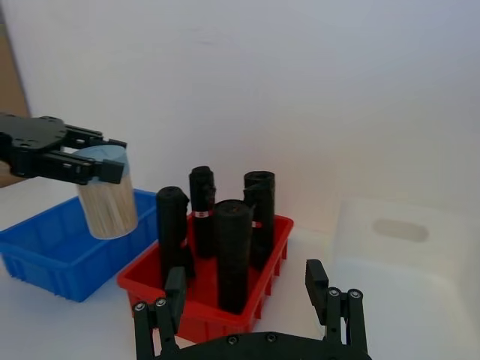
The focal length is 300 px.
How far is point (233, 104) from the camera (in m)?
0.58
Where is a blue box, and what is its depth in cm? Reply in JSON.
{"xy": [50, 251], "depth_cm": 53.0}
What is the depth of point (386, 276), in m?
0.47
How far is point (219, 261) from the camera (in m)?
0.36
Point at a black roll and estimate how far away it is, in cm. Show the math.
Pixel: (232, 214)
Edges: (217, 256), (248, 256)
Apparent span = 248 − 217 = 31 px
Real span ≈ 3.8 cm
Depth = focal length × real span ÷ apparent span = 300 × 3.8 ÷ 31 = 36.8 cm
